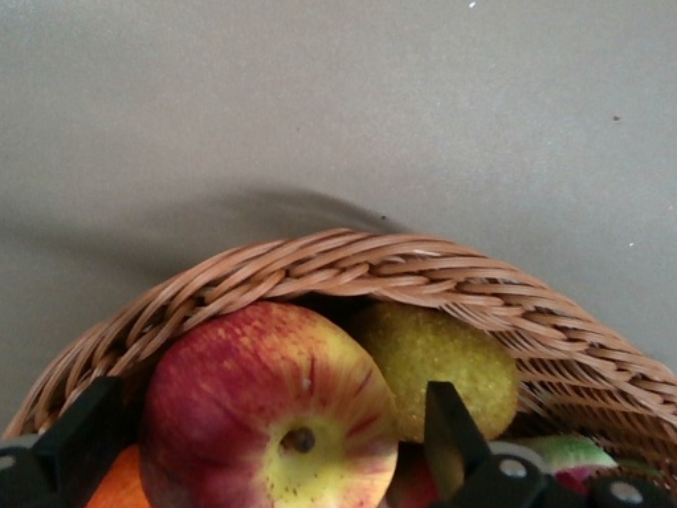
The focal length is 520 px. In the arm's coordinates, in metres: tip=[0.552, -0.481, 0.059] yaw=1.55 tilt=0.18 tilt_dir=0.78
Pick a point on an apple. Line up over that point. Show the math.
Apple: pixel (269, 430)
Going straight down, the gripper lands at: (275, 410)
Offset right in the image: about -0.003 m
Offset up in the image: about 0.019 m, after correcting for the viewing angle (in raw pixels, the point is below the landing spot)
Image right, in the arm's axes = (cos(yaw), sin(yaw)) = (cos(1.55), sin(1.55)) = (0.021, 1.000)
Image up, in the arm's axes = (-sin(yaw), cos(yaw)) = (-1.000, 0.021)
Move = offset right * image right + offset up * image up = -0.003 * (0.021, 1.000) + 0.019 * (-1.000, 0.021) = (-0.019, -0.003) m
Target = tip + move = (0.552, -0.481) + (-0.019, -0.003) = (0.533, -0.484) m
Length of the move = sqrt((-0.019)^2 + (-0.003)^2) = 0.019 m
Lined up to begin with (within 0.02 m)? 0.019 < 0.02, so yes
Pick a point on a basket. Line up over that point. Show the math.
Basket: pixel (587, 383)
Going straight down, the gripper lands at: (275, 410)
Offset right in the image: about 0.122 m
Offset up in the image: about -0.011 m, after correcting for the viewing angle (in raw pixels, the point is above the landing spot)
Image right, in the arm's axes = (cos(yaw), sin(yaw)) = (cos(1.55), sin(1.55)) = (0.021, 1.000)
Image up, in the arm's axes = (-sin(yaw), cos(yaw)) = (-1.000, 0.021)
Move = offset right * image right + offset up * image up = 0.122 * (0.021, 1.000) + (-0.011) * (-1.000, 0.021) = (0.014, 0.122) m
Target = tip + move = (0.552, -0.481) + (0.014, 0.122) = (0.566, -0.359) m
Length of the move = sqrt(0.014^2 + 0.122^2) = 0.123 m
Lined up to begin with (within 0.02 m)? 0.123 >= 0.02, so no
